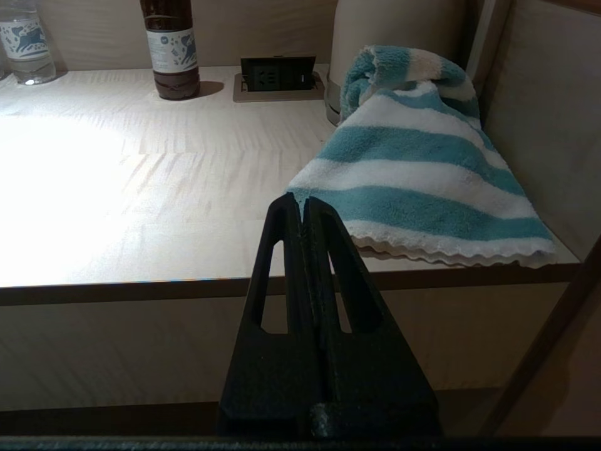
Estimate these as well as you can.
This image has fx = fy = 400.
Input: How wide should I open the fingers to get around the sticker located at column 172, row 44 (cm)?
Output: 6.2 cm
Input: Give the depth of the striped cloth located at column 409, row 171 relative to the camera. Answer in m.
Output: 0.298 m
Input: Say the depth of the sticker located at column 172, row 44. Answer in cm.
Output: 53.9 cm
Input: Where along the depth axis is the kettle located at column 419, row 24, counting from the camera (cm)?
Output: 38.8 cm
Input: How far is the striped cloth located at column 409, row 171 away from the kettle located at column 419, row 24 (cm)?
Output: 18.4 cm
